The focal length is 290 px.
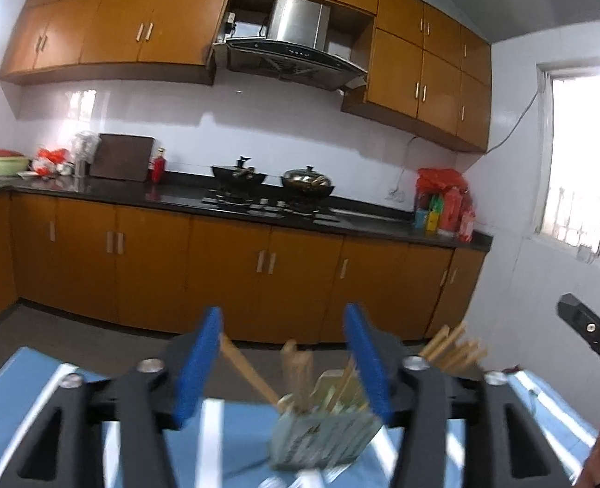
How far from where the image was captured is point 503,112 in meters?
1.586

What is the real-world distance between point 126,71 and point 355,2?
1488 mm

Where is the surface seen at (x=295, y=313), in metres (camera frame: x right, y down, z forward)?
(-0.022, 0.374, 1.523)

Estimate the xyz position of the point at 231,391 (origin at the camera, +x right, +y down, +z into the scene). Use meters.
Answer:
(-0.311, 0.688, 1.181)

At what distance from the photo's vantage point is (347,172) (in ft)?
6.452

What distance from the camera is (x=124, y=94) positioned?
1455 millimetres

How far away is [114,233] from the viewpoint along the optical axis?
117.2 centimetres

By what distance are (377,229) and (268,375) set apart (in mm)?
976

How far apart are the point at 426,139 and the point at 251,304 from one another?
181.9cm

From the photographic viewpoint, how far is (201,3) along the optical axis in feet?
3.614

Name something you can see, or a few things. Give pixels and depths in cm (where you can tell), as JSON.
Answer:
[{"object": "stove", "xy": [263, 206], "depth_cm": 146.9}, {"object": "blue-and-white striped cloth", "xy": [29, 400]}, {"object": "pale green utensil holder", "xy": [322, 439], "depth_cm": 28.7}, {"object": "range hood", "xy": [294, 50], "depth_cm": 125.1}]

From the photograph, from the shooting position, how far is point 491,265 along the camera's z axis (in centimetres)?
172.6

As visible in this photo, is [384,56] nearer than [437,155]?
Yes

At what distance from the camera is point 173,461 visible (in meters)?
0.264

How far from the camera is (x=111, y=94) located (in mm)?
1428

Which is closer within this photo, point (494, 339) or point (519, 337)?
point (519, 337)

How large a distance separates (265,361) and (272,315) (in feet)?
0.857

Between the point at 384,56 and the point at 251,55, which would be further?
the point at 384,56
